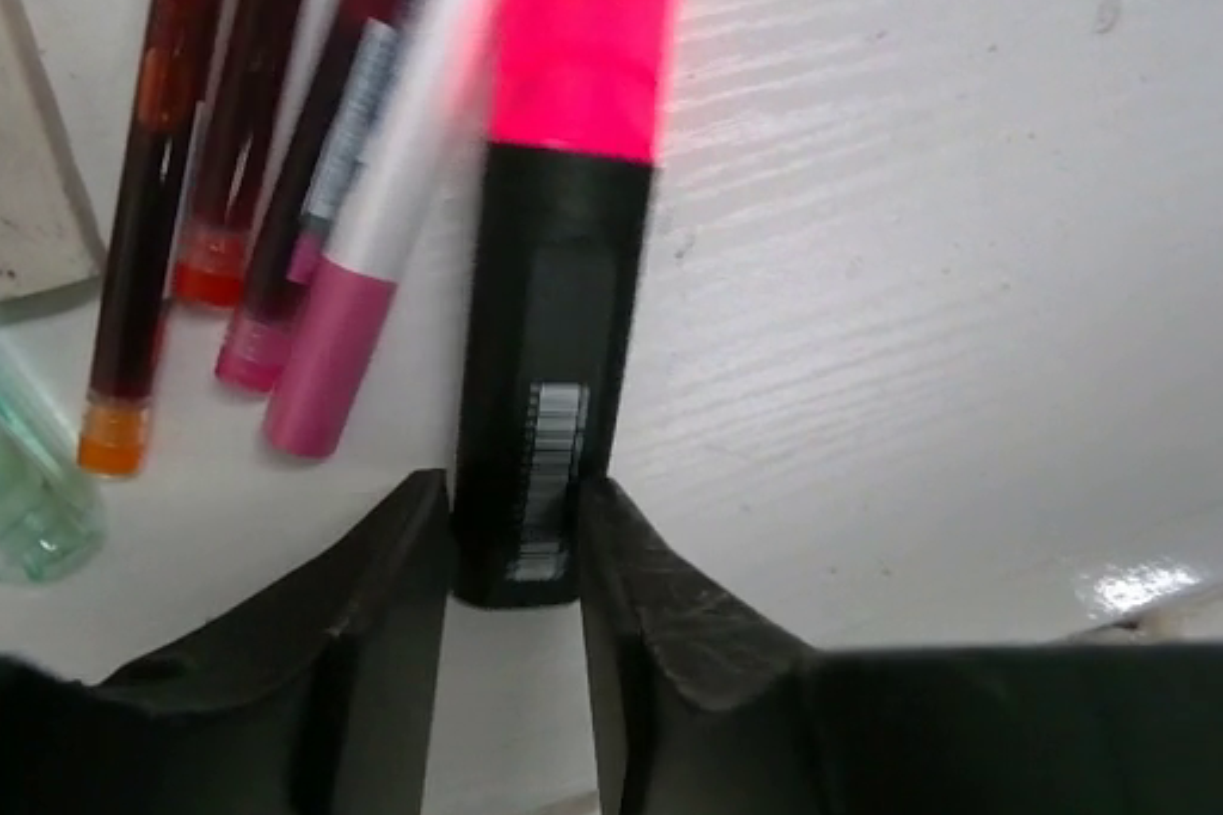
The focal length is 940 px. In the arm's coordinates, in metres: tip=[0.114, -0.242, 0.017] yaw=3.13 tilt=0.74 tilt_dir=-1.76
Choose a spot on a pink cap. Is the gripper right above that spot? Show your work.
Pink cap: at (584, 13)
Going straight down, the gripper lands at: (509, 493)
Error right in the image ≈ 0.011 m
Error up in the image ≈ 0.070 m
Image right, in the arm's axes = (cos(yaw), sin(yaw)) = (cos(3.13), sin(3.13)) = (-1.000, 0.012)
Image up, in the arm's axes = (-sin(yaw), cos(yaw)) = (-0.012, -1.000)
Move = error right * image right + error up * image up = 0.011 * (-1.000, 0.012) + 0.070 * (-0.012, -1.000) = (-0.012, -0.070) m
New position = tip + move = (0.114, -0.242) + (-0.012, -0.070) = (0.102, -0.312) m
Distance to move = sqrt((-0.012)^2 + (-0.070)^2) = 0.071 m
Lined up (within 0.02 m)? 0.071 >= 0.02, so no
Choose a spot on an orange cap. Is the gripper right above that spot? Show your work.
Orange cap: at (113, 448)
Going straight down, the gripper lands at: (509, 493)
Error right in the image ≈ -0.061 m
Error up in the image ≈ 0.008 m
Image right, in the arm's axes = (cos(yaw), sin(yaw)) = (cos(3.13), sin(3.13)) = (-1.000, 0.012)
Image up, in the arm's axes = (-sin(yaw), cos(yaw)) = (-0.012, -1.000)
Move = error right * image right + error up * image up = -0.061 * (-1.000, 0.012) + 0.008 * (-0.012, -1.000) = (0.061, -0.009) m
New position = tip + move = (0.114, -0.242) + (0.061, -0.009) = (0.175, -0.251) m
Distance to move = sqrt(0.061^2 + (-0.009)^2) = 0.062 m
Lined up (within 0.02 m)? 0.062 >= 0.02, so no
